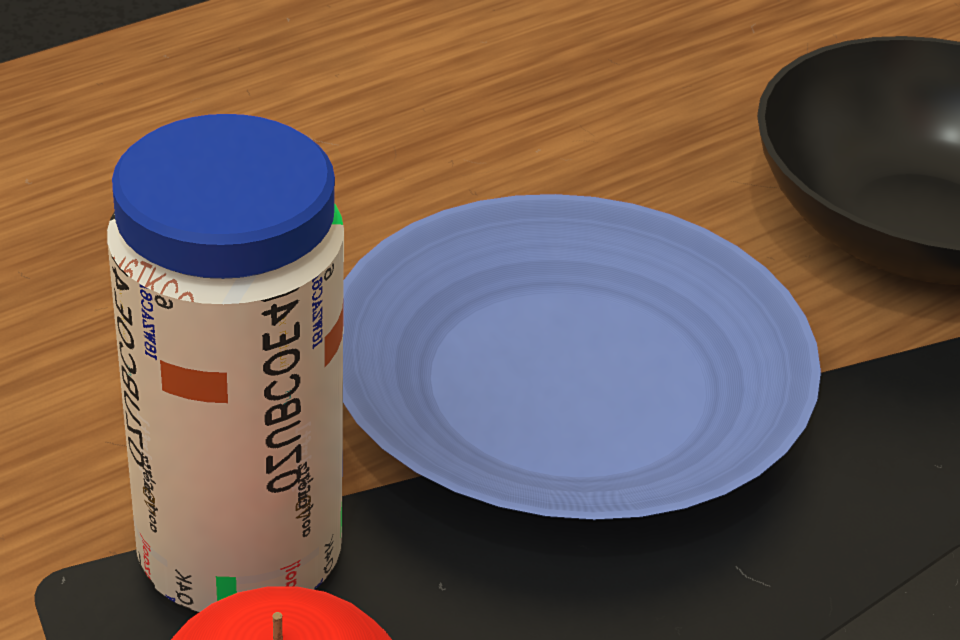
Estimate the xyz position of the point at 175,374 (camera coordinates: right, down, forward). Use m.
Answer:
(-0.085, 0.015, 0.523)

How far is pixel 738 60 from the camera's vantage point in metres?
0.863

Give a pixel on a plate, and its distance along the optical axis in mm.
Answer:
[575, 356], 691 mm

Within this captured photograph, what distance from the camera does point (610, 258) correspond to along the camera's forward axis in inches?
28.52

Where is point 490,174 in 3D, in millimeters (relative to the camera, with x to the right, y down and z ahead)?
(4, -61, 784)

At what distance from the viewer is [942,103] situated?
804 millimetres

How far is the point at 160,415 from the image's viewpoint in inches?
21.14

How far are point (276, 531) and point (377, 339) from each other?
12.7 centimetres

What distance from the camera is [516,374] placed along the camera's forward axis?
0.681 meters

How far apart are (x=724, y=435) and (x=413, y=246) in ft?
0.462

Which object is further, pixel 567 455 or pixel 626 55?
pixel 626 55

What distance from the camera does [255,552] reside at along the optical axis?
0.568 m

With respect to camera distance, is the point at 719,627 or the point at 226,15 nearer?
the point at 719,627

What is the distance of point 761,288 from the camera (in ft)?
2.297

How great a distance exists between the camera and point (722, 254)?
714 mm

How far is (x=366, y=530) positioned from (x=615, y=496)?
0.273 feet

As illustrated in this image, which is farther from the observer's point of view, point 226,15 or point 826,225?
point 226,15

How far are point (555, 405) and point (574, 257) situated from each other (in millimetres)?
78
